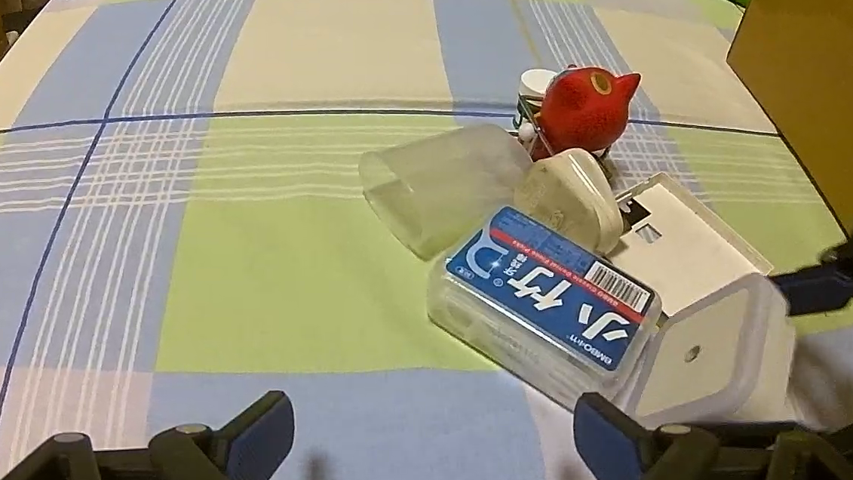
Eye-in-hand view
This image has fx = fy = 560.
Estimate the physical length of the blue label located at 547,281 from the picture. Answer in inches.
2.9 inches
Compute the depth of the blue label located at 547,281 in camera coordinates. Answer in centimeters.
21.4 centimeters
